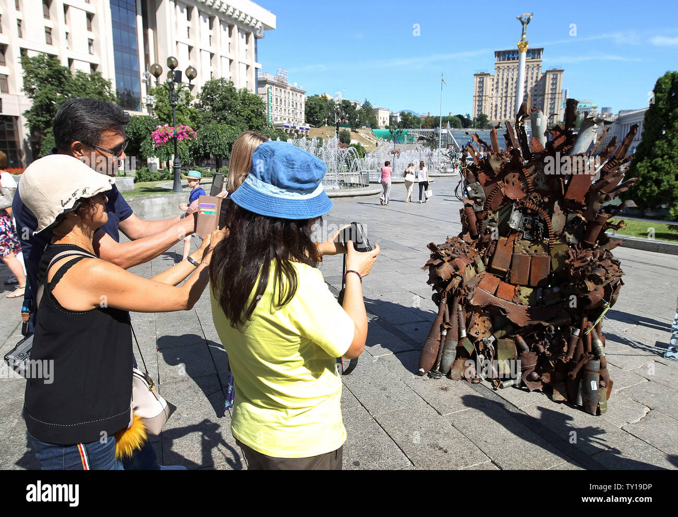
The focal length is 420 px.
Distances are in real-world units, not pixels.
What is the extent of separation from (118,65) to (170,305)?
5254 centimetres

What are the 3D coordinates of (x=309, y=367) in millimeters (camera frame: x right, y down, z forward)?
(-98, 358, 1390)

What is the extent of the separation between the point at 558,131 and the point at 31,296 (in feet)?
12.4

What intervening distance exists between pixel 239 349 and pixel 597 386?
2.93 metres

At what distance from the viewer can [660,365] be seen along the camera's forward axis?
13.2ft

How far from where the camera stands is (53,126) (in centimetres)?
206

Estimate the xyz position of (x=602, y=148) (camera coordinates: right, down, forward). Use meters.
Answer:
(2.23, -0.93, 3.59)

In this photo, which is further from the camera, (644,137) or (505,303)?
(644,137)

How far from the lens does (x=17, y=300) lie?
5523mm

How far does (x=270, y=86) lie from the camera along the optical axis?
7962 cm

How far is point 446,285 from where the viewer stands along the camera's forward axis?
11.6 ft

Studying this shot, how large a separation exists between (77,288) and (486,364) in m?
3.17

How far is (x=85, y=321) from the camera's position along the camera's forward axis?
150 cm

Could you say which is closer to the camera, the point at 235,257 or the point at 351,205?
the point at 235,257

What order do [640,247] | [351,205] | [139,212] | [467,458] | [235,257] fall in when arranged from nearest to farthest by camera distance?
[235,257], [467,458], [640,247], [139,212], [351,205]

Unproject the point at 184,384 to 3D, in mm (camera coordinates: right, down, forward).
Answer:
(-1289, 1046, 3537)

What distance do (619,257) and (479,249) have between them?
6.45 m

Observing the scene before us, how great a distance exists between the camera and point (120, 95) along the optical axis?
146ft

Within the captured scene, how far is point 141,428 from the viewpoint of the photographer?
1.82 metres

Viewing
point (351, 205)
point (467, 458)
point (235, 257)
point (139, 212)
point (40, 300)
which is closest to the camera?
point (235, 257)

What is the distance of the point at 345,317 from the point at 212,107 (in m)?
54.9

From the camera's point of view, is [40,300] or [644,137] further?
[644,137]

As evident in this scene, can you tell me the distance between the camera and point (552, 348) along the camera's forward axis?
347cm
